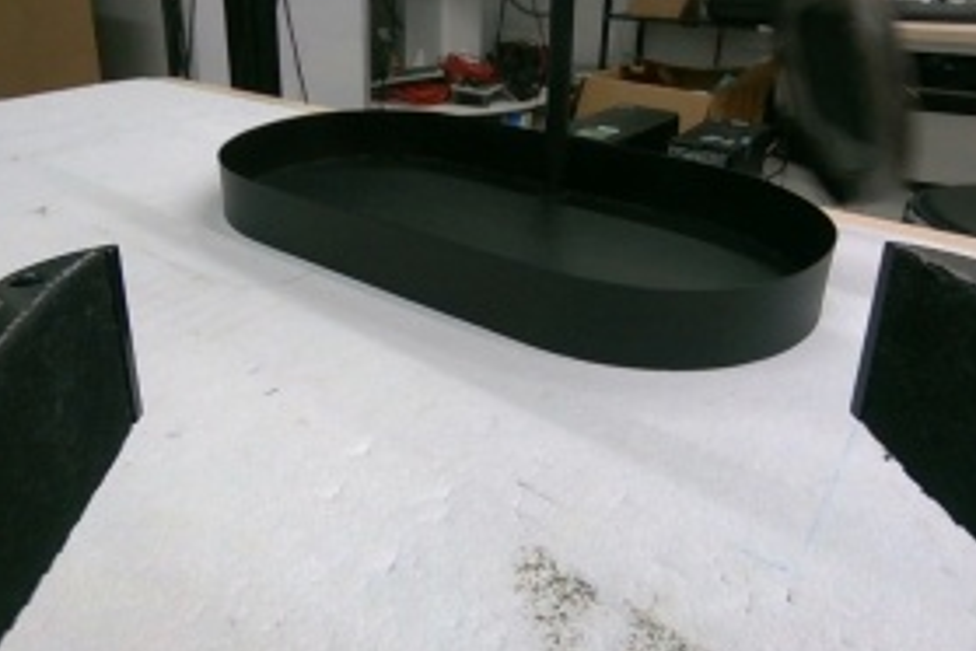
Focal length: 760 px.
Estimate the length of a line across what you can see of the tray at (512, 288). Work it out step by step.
Real size ≈ 25.2 cm
Edge pixels: (222, 171), (820, 300)
Size in pixels = √((820 − 222)² + (300 − 171)²) = 612 px
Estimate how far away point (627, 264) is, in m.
0.33
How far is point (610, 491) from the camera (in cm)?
19.6
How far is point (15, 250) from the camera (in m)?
0.34
